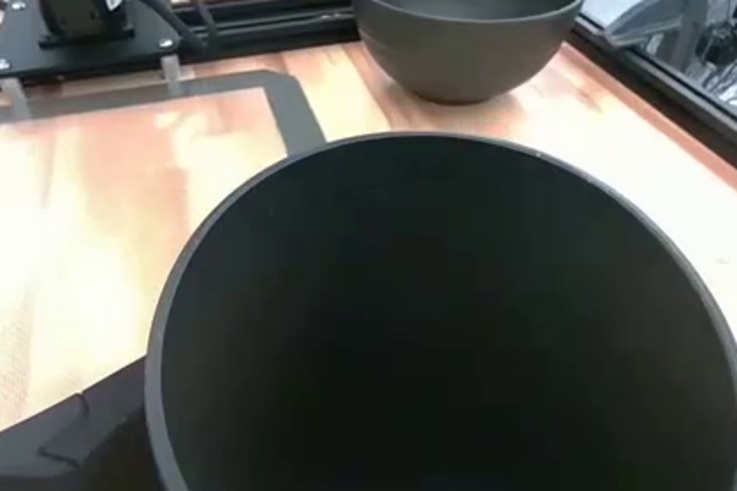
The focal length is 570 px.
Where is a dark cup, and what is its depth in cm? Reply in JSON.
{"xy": [449, 349], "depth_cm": 13.0}
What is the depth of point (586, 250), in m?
0.099
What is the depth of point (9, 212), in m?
0.304
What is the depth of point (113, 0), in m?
0.404
